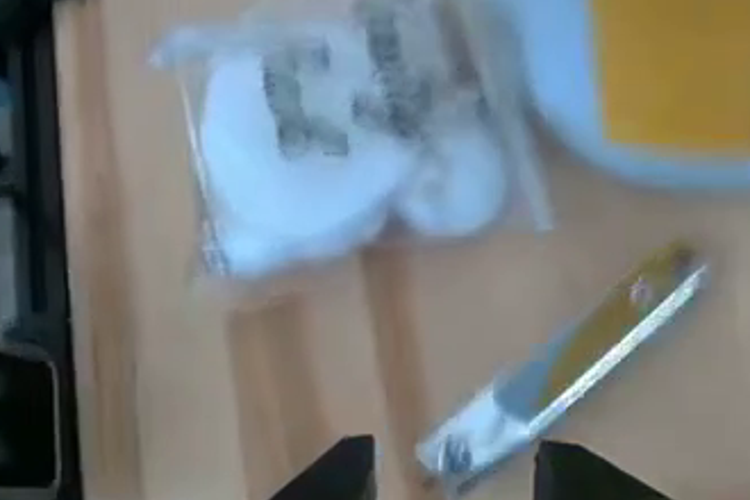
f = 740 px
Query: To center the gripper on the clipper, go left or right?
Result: right
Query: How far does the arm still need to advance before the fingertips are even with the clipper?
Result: 65 millimetres
